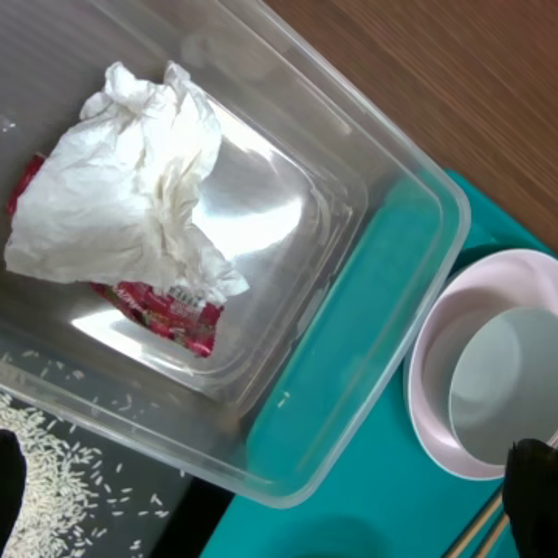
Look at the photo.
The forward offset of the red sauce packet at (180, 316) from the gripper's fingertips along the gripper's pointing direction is 17.4cm.
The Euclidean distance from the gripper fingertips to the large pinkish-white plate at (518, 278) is 36.4cm.
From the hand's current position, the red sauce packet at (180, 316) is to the left.
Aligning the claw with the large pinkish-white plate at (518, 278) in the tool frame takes 19.9cm right and 10.1cm down.
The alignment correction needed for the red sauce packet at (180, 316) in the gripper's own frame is 4.8cm left and 7.0cm down.
